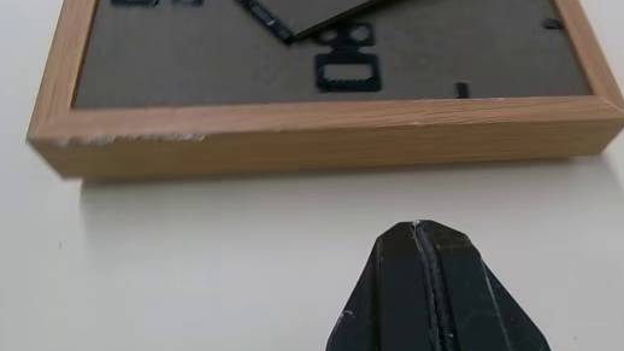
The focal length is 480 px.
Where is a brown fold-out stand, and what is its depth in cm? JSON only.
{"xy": [165, 83], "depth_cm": 13.6}
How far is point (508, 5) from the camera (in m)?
0.170
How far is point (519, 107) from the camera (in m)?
0.144
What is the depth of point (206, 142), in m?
0.130
